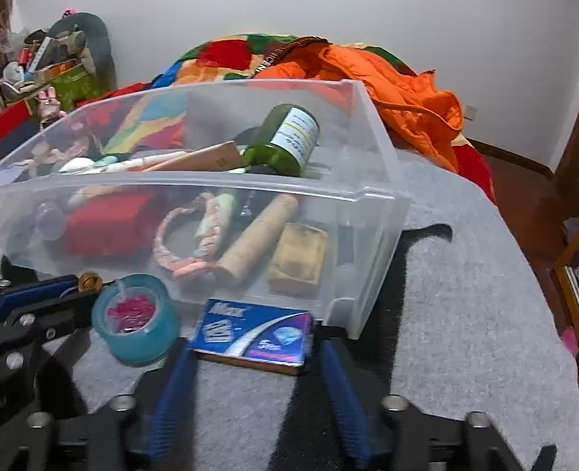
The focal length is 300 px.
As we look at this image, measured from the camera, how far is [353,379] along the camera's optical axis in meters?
0.086

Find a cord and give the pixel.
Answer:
(90, 282)

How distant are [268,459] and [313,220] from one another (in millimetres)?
85

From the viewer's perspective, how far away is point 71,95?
1.201m

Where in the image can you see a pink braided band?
(184, 241)

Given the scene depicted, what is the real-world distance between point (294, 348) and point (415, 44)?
179.6 cm

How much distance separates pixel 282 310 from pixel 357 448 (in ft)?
0.240

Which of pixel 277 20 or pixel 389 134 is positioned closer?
pixel 389 134

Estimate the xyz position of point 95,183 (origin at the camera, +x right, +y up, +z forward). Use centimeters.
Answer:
(-7.0, 2.1, 9.2)

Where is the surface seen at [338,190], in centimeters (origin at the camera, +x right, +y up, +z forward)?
(1.4, 1.3, 8.3)

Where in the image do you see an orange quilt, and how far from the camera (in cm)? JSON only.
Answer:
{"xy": [397, 81], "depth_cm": 44.1}

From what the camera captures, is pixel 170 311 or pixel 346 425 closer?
pixel 346 425

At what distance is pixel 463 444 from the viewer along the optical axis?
5.5 cm

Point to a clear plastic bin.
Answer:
(377,222)

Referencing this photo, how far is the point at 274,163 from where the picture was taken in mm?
182

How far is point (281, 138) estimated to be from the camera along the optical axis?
183 millimetres

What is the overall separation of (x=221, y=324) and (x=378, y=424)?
0.079 m

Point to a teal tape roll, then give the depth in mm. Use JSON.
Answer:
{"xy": [136, 319], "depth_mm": 112}

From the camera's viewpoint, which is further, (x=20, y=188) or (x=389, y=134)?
(x=389, y=134)

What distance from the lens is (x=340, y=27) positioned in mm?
1318

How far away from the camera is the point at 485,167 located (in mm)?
562

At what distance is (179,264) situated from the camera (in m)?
0.119
